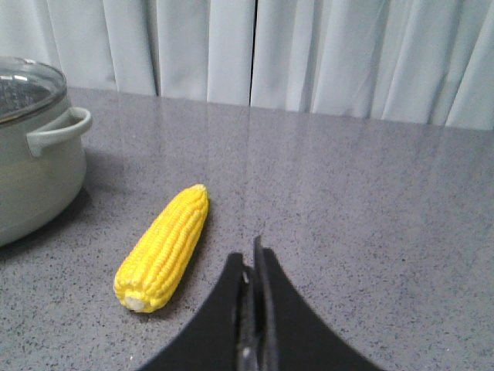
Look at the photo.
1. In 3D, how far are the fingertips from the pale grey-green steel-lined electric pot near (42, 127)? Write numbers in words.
thirty-two centimetres
